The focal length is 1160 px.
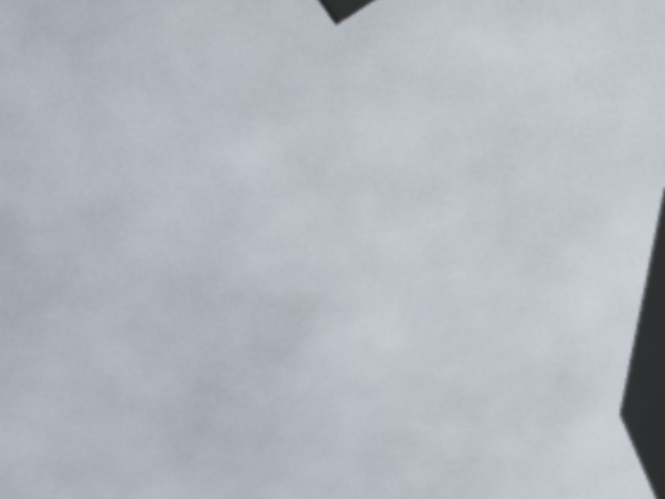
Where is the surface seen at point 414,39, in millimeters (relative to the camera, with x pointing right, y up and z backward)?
(20, 51, -285)

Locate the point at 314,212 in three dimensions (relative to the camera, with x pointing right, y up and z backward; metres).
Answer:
(-0.005, 0.010, -0.310)

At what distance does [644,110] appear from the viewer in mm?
305

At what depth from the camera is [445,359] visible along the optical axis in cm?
34.3

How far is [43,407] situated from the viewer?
336mm

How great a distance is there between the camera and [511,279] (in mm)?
330

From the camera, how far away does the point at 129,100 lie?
0.285m

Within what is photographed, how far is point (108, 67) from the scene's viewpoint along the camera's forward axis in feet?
0.916

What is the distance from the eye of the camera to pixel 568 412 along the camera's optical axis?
0.360 metres

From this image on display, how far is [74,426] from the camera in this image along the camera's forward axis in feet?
1.121

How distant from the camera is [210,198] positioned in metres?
0.303

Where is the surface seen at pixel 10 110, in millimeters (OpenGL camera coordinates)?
(-80, 35, -282)
